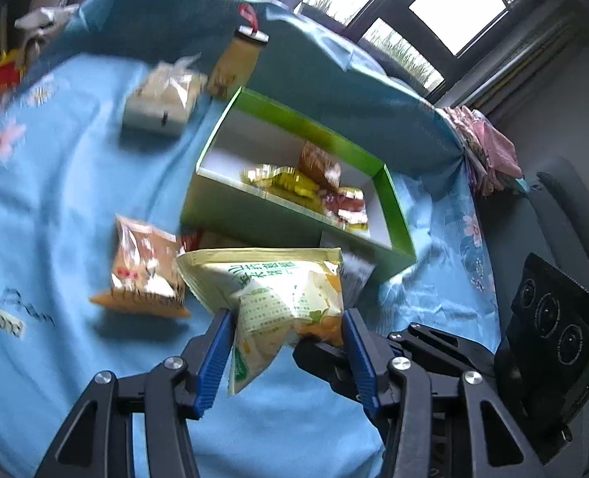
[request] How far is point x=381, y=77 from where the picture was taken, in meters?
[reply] 0.527 meters
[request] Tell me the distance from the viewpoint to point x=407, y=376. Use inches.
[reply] 2.6 inches
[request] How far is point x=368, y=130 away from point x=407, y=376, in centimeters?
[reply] 61.2 centimeters
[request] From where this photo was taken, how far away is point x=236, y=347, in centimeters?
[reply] 11.1 centimeters
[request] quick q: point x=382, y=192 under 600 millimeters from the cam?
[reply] yes
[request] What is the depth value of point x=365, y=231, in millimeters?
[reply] 295 millimeters
